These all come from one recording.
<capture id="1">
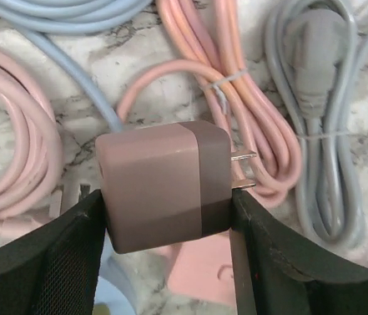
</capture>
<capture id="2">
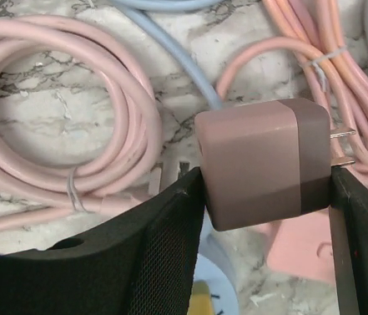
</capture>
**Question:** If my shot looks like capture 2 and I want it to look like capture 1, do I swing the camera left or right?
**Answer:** right

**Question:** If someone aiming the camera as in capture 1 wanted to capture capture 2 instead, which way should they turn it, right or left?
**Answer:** left

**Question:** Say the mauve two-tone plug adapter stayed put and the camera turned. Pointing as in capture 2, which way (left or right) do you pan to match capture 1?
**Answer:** right

